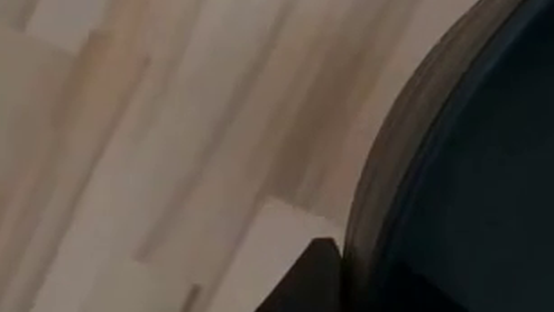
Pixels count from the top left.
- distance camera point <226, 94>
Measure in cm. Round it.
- Looks like 25 cm.
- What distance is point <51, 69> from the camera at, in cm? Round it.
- Looks like 24 cm.
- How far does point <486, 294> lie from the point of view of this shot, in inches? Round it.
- 5 in or so.
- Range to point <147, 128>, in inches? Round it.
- I'd estimate 10 in.
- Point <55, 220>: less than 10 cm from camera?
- No.
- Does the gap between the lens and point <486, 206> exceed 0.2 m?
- No.
